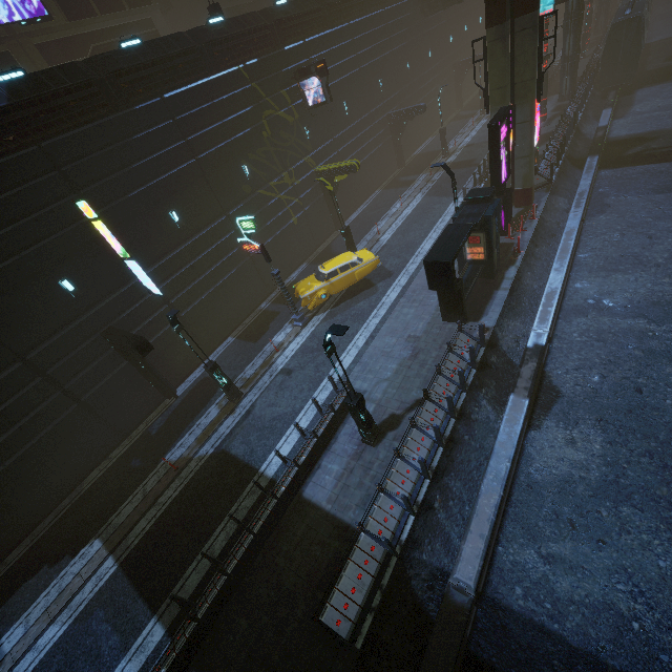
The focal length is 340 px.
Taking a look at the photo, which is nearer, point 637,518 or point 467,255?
point 637,518

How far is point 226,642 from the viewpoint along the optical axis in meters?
9.31

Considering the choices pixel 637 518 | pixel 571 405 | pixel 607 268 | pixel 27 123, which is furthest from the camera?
pixel 607 268

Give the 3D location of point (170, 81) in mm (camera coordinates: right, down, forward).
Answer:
(-8367, -12883, 17000)

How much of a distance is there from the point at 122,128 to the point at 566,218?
24.0 metres

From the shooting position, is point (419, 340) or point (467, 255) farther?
point (467, 255)

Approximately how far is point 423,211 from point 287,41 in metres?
14.2

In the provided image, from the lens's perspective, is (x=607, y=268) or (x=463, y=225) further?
(x=607, y=268)

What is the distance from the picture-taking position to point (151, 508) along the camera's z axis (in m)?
13.5

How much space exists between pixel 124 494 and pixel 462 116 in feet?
160

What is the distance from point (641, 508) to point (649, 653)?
3.28 meters

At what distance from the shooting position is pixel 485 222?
1498 cm

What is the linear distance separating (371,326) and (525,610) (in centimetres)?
1187

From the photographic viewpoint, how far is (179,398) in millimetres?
18203

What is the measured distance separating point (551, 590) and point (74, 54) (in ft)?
133

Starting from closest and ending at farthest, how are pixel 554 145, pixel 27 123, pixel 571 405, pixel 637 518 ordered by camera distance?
pixel 637 518
pixel 571 405
pixel 27 123
pixel 554 145

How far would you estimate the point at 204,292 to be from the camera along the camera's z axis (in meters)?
19.4

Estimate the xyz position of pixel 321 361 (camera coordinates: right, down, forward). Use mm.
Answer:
(-697, 1264, 16516)

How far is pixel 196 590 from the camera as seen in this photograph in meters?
10.6

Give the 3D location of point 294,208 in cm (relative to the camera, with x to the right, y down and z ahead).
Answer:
(-295, -906, 2386)

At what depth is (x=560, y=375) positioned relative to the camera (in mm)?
12984

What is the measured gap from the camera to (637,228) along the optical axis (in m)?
17.5

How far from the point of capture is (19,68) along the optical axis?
13781 millimetres
